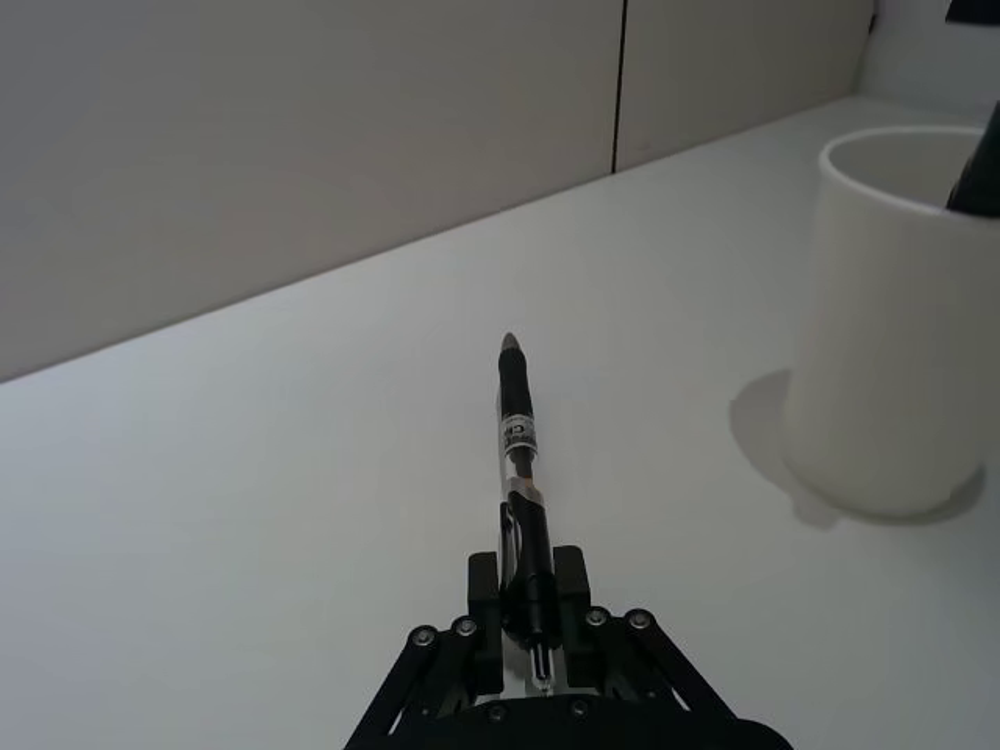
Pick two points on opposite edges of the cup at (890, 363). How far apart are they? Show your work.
Physical size ≈ 13.6 cm
Edges: (890, 127), (890, 516)
Size in the image = 516 - 127 = 389 px
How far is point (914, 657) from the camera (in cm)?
18.1
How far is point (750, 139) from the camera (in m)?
0.590
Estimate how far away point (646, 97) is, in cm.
50.3
